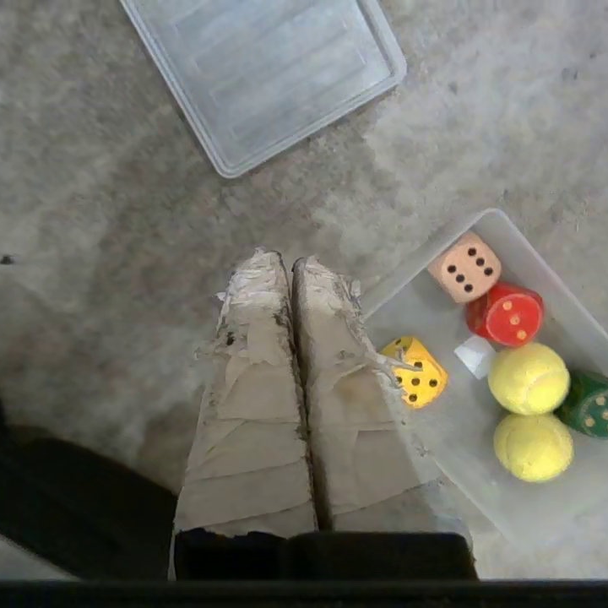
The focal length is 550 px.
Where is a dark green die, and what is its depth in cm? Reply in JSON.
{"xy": [599, 406], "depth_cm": 46.8}
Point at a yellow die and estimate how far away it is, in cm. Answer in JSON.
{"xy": [420, 378], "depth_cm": 47.0}
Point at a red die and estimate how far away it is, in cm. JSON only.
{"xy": [506, 315], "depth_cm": 45.3}
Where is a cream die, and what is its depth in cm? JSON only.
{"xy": [465, 267], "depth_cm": 44.5}
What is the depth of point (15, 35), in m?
0.472
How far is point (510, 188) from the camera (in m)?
0.477
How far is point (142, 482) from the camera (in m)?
0.565
